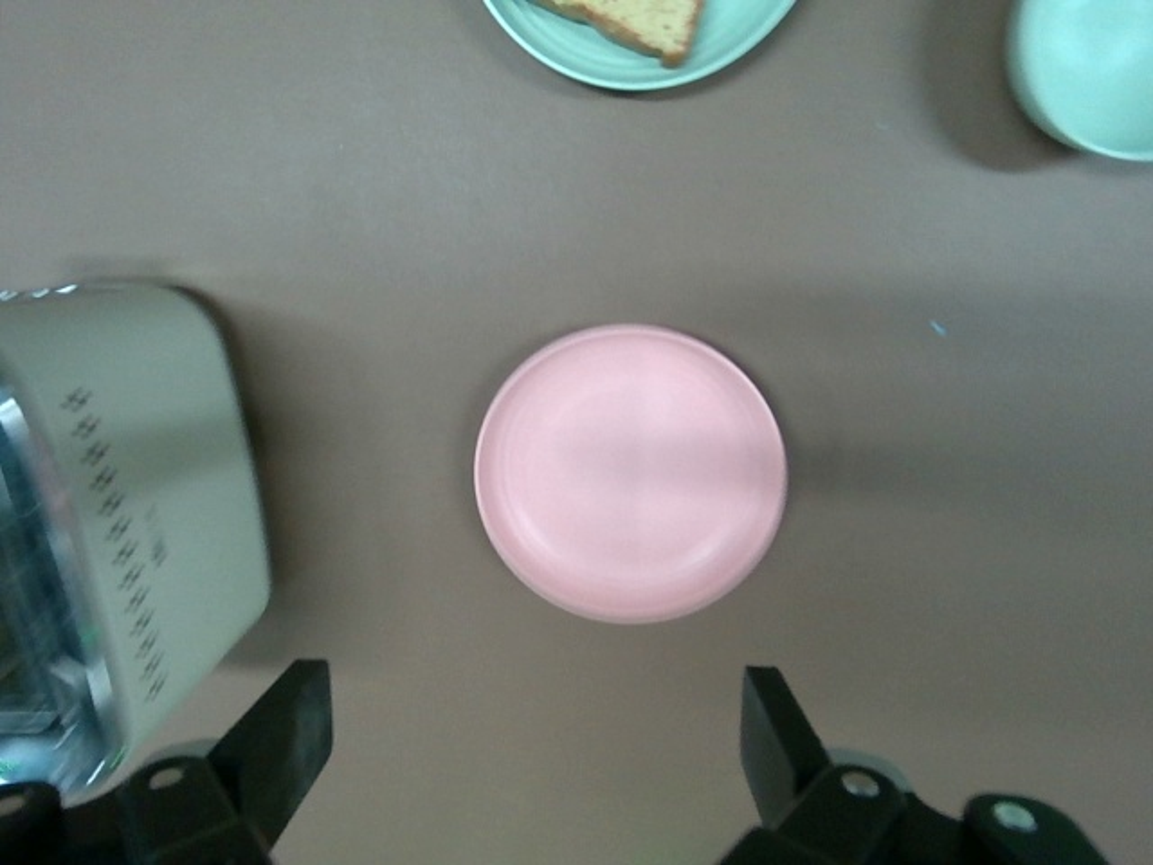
(1) If the fingers spread to 0.1 m, is the pink plate located at (x=631, y=451) narrow enough for them? Write 1 for yes and 0 for no.
Solution: 0
(2) The pink plate located at (x=631, y=451) won't move. To reach it, does the light blue plate located at (x=730, y=27) go up or down in the image?
Solution: down
